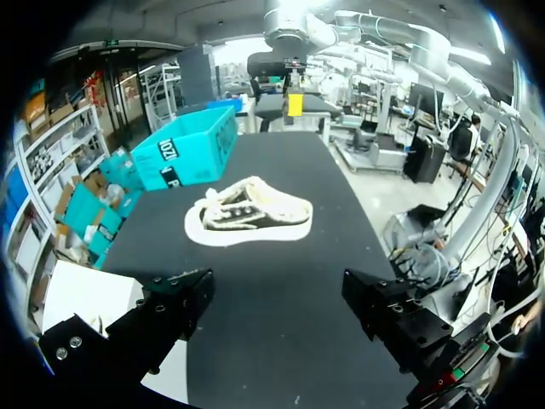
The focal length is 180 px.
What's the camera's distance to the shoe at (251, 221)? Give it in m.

approx. 0.311 meters

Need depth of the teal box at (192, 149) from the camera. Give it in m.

approx. 0.432 meters

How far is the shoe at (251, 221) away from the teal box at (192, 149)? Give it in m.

approx. 0.287 meters

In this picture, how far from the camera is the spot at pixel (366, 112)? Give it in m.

approx. 2.887 meters

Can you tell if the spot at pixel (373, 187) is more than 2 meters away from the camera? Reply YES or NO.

NO

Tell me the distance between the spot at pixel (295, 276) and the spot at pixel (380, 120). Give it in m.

approx. 2.266 meters

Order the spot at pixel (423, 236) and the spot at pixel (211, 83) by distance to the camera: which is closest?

the spot at pixel (423, 236)

